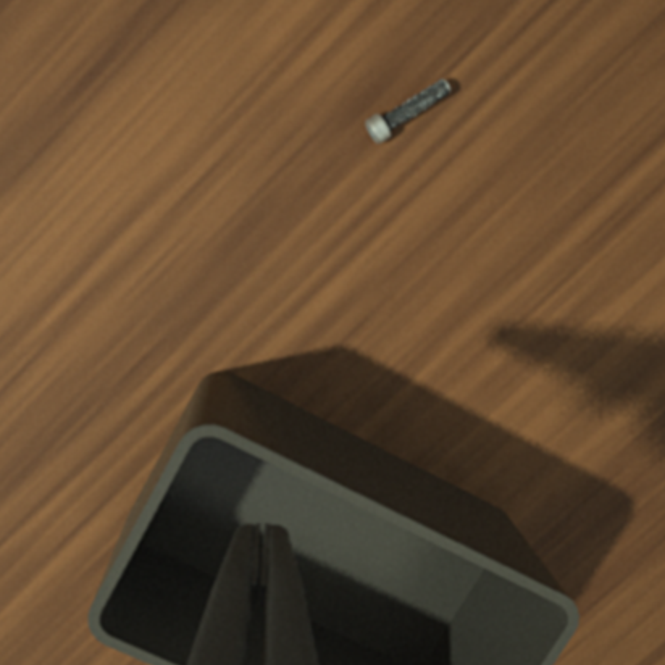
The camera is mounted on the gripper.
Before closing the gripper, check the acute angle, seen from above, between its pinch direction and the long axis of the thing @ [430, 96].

33 degrees

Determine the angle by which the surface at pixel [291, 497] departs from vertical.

90 degrees

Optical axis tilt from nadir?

14 degrees

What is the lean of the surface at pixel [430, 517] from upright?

0 degrees

